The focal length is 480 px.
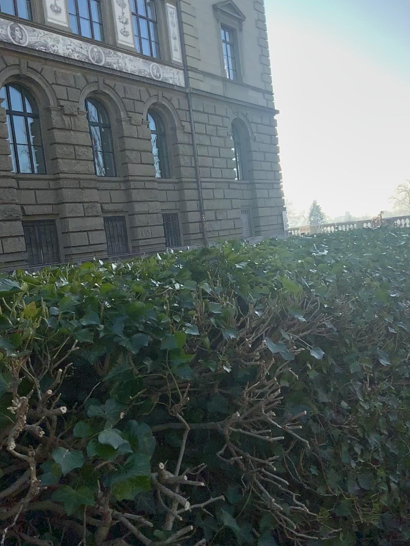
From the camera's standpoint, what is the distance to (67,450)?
0.92m

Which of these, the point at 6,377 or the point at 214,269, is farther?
the point at 214,269

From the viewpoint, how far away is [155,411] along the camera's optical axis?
4.18 feet

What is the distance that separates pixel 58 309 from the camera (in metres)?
1.00

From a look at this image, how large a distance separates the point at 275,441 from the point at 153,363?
0.54 metres

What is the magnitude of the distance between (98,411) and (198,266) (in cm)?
73

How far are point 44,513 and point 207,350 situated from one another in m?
0.51

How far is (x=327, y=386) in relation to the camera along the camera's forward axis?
1.68 m

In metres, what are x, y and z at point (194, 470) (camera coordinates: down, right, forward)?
(0.57, -0.03, 1.41)

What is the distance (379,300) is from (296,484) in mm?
874

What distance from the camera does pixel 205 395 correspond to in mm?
1432

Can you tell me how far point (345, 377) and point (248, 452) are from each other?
51 centimetres

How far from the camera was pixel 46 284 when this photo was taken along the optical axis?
3.61 feet

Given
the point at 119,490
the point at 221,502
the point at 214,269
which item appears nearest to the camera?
the point at 119,490

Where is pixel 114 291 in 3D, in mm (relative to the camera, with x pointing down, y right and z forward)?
(44, -214, 1138)

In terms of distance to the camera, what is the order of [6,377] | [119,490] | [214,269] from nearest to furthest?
[6,377]
[119,490]
[214,269]

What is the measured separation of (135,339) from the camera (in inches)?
40.5

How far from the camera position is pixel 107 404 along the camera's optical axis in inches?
35.7

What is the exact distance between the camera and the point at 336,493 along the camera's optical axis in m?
1.59

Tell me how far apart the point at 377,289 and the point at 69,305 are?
1492 millimetres

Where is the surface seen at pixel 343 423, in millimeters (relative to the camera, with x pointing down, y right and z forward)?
(522, 482, 1693)
